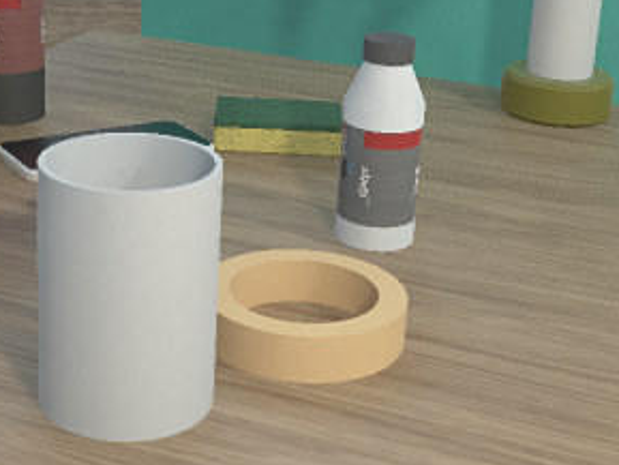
Tell me the distance from the viewpoint to pixel (185, 108). Answer in centimeters. Use a full sentence.
Pixel (185, 108) sits 102.4 centimeters from the camera.

From pixel (294, 277), how far is pixel (180, 380) (centimeters)? Use a full sentence.
Between pixel (294, 277) and pixel (180, 380), the distance is 15.0 centimeters.

Tell me the distance between the bottle at (380, 146) and the mug at (127, 283). Answer in centimeters. Use a full sentence.
The Euclidean distance from the bottle at (380, 146) to the mug at (127, 283) measures 25.6 centimeters.

which one closer to camera, pixel (290, 373) or the bottle at (380, 146)? Use a full sentence.
From the camera's viewpoint, the closer of pixel (290, 373) and the bottle at (380, 146) is pixel (290, 373).

need distance pixel (176, 236) to pixel (144, 196)
Answer in centimeters. Use a full sentence.
The real-world distance between pixel (176, 236) and pixel (144, 196) is approximately 2.4 centimeters.

How far does the camera sit from the mug at (127, 283) (centimeters)? Use a full sentence.
The mug at (127, 283) has a depth from the camera of 53.6 centimeters.

